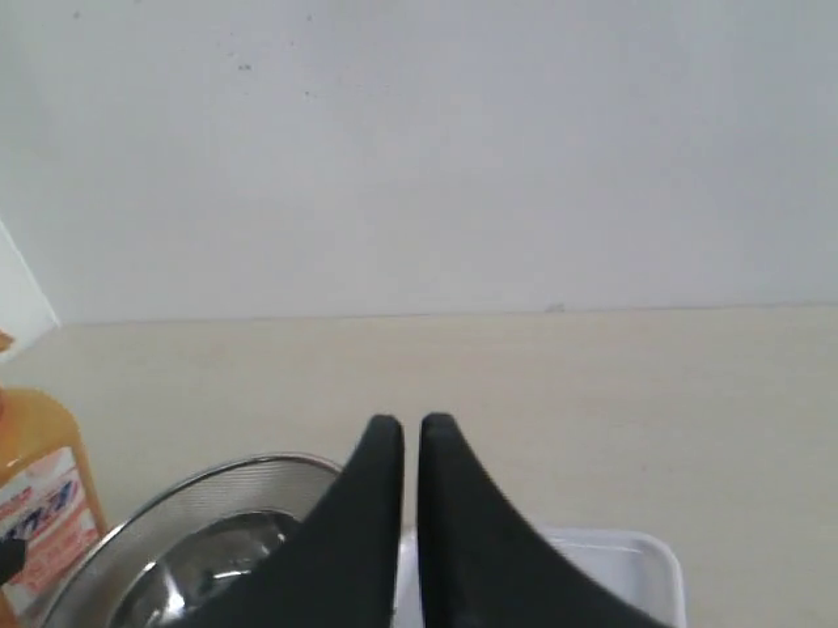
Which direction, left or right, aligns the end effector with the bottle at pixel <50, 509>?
I'm going with left.
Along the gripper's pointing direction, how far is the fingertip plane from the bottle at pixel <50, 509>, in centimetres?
23.1cm.
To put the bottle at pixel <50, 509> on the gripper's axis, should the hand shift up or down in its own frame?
Go down.
